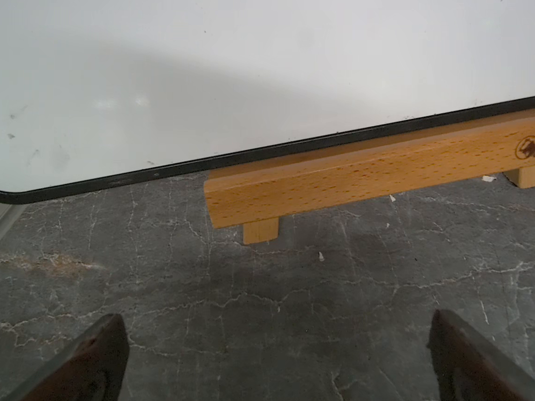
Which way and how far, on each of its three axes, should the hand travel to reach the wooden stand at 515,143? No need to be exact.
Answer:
right 100mm, up 34mm, forward 57mm
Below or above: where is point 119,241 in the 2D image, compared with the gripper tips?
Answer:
above
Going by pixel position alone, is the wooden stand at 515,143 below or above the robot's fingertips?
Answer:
above
